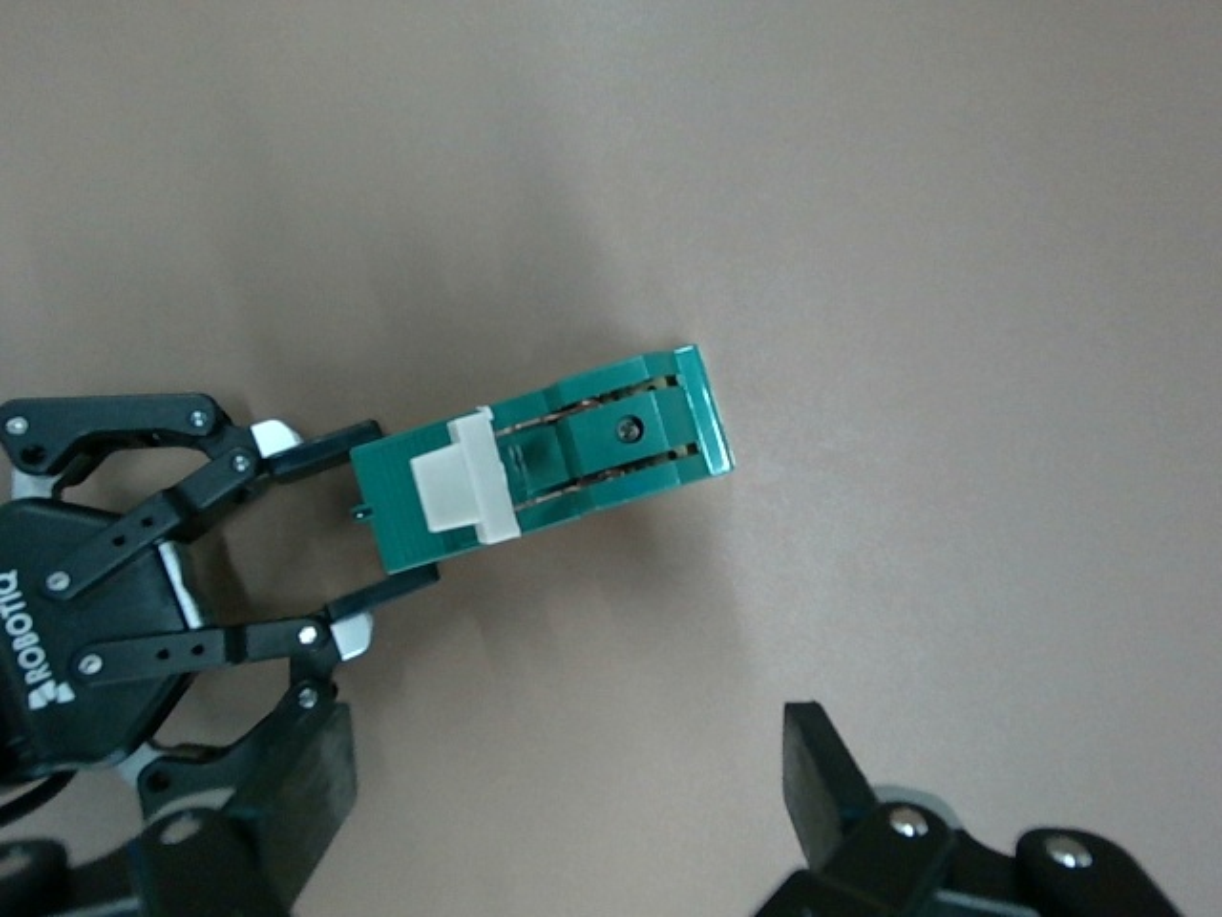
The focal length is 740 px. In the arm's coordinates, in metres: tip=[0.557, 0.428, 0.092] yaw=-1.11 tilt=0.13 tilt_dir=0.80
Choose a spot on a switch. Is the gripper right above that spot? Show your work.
Switch: pixel (556, 459)
Spot straight below the gripper: (596, 628)
Offset right in the picture ≈ -0.010 m
Offset up in the picture ≈ 0.062 m
Picture right, in the arm's axes = (cos(yaw), sin(yaw)) = (cos(-1.11), sin(-1.11)) = (0.445, -0.896)
Picture up, in the arm's axes = (-sin(yaw), cos(yaw)) = (0.896, 0.445)
Move = offset right · picture right + offset up · picture up = -0.010 · (0.445, -0.896) + 0.062 · (0.896, 0.445) = (0.051, 0.037) m
New position = tip + move = (0.557, 0.428) + (0.051, 0.037) = (0.608, 0.465) m
Distance to move = √(0.051² + 0.037²) = 0.063 m
Lined up (within 0.02 m)? 0.063 ≥ 0.02, so no
